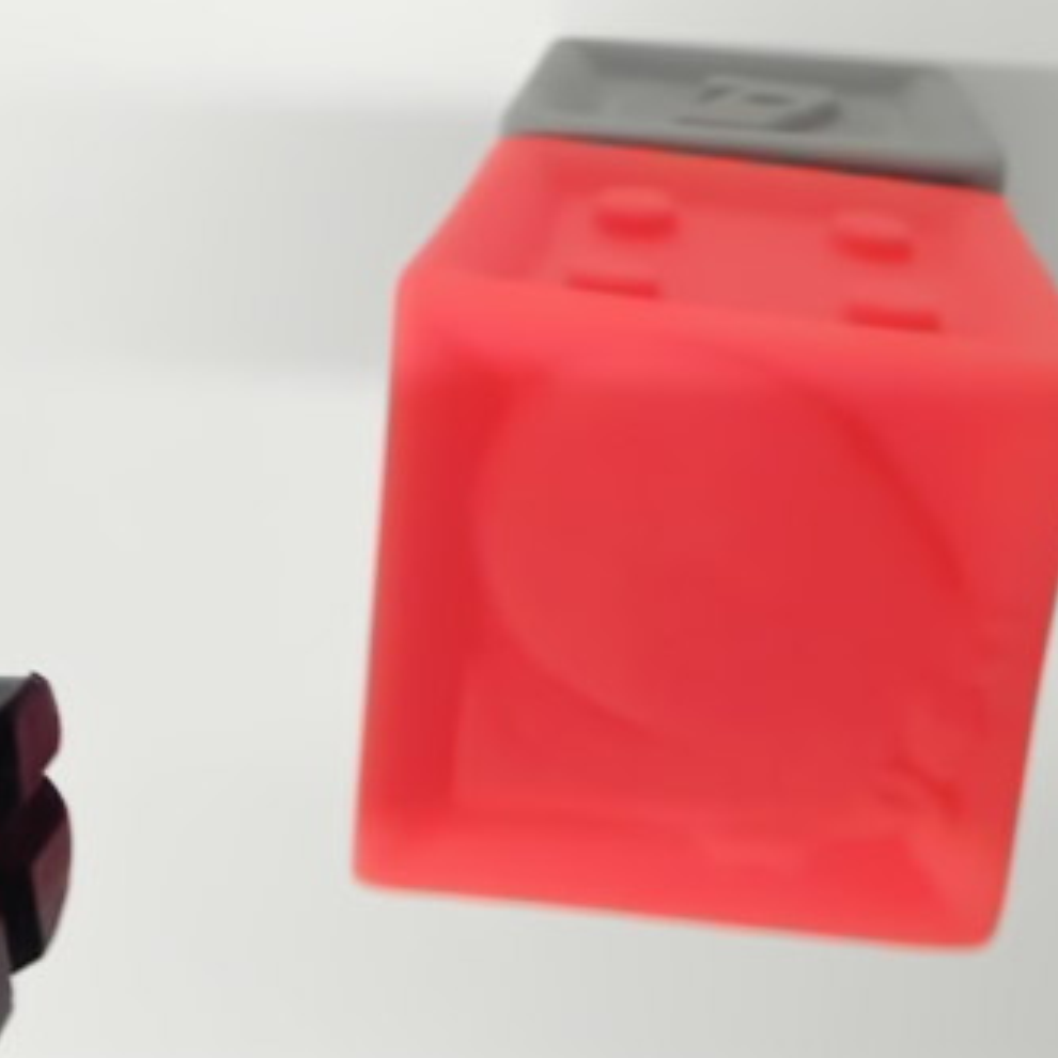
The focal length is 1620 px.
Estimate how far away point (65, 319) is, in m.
0.229
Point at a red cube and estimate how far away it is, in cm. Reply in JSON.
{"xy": [738, 431], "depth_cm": 12.1}
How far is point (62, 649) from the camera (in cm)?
24.4
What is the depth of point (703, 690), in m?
0.127
